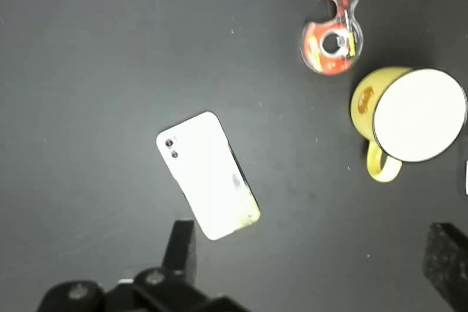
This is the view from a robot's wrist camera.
Tell me the actual length of the phone @ (210, 173). In cm, please. Tell me briefly.
It comes to about 15.1 cm.
How far away does the red tape @ (340, 23) sit from the point where this was shot? In cm, please. Tell me briefly.
About 46.2 cm from the camera.
Give me the width of the phone @ (210, 173), please. In cm, please. Tell me briefly.
Just about 7.4 cm.
Estimate how far the red tape @ (340, 23) lies from the phone @ (210, 173) in the physical scene. In cm, please. Tell me briefly.
22.0 cm
